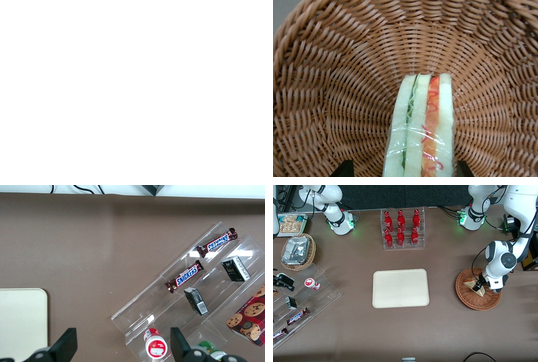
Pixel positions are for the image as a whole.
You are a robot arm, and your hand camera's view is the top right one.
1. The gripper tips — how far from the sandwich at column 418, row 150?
About 39 mm.
